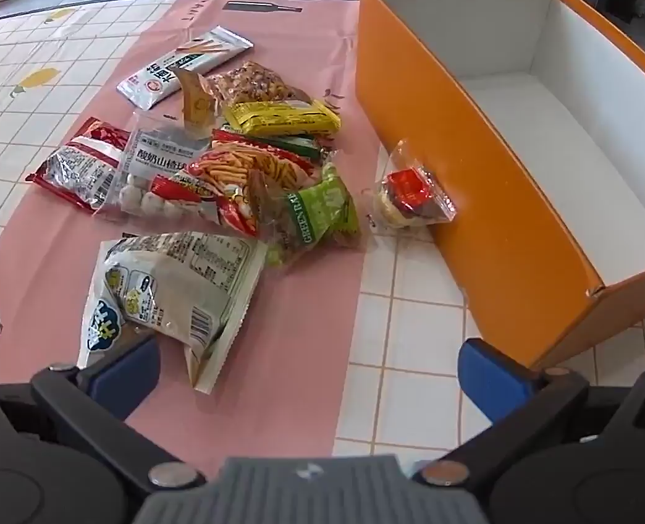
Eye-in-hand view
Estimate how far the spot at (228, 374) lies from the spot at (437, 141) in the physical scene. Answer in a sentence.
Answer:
That's roughly 7.5 inches.
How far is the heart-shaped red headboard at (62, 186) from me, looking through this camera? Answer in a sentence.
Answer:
This image doesn't seem to have a heart-shaped red headboard in it.
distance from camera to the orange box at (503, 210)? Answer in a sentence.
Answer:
It's roughly 8.9 inches from the lens.
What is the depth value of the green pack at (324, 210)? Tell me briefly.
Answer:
11.5 inches, roughly.
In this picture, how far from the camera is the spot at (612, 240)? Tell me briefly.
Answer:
12.7 inches or so.
